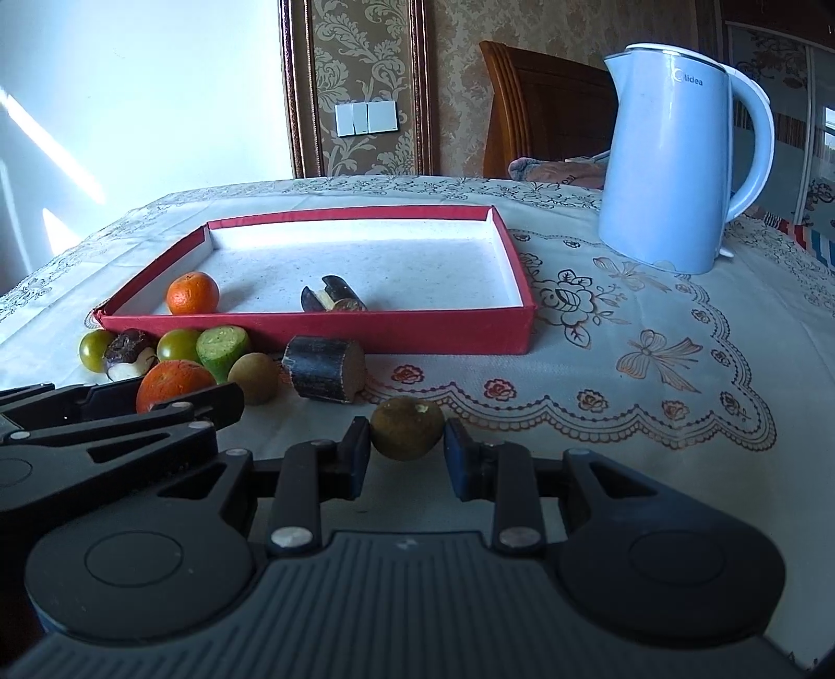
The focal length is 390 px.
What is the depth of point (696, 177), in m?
0.279
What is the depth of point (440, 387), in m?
0.211
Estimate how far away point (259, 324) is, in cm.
22.5
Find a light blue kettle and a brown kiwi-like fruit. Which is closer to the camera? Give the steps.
Light blue kettle: at (668, 206), depth ≈ 30.4 cm
Brown kiwi-like fruit: at (407, 425), depth ≈ 13.6 cm
Depths: 13.6 < 30.4
Answer: brown kiwi-like fruit
